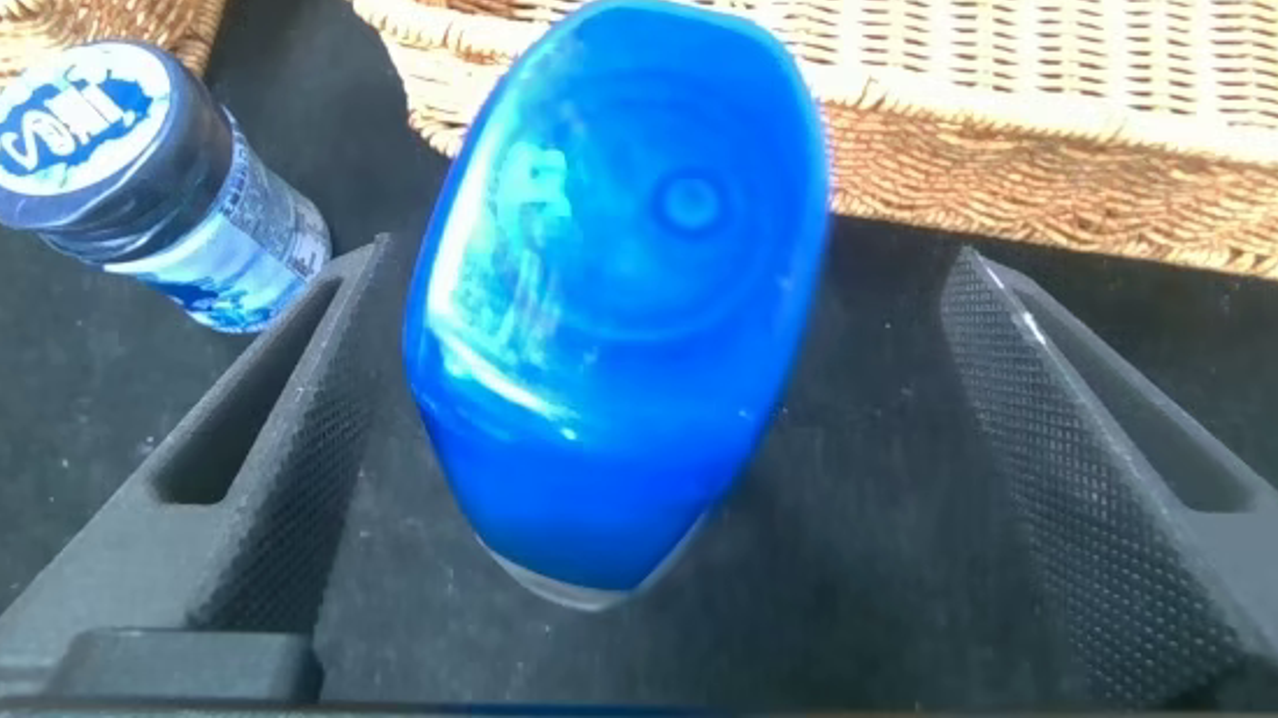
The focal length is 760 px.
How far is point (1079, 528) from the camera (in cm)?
8.9
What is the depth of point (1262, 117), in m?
0.230
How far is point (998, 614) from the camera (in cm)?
19.8
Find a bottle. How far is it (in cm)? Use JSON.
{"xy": [117, 168], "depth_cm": 14.8}
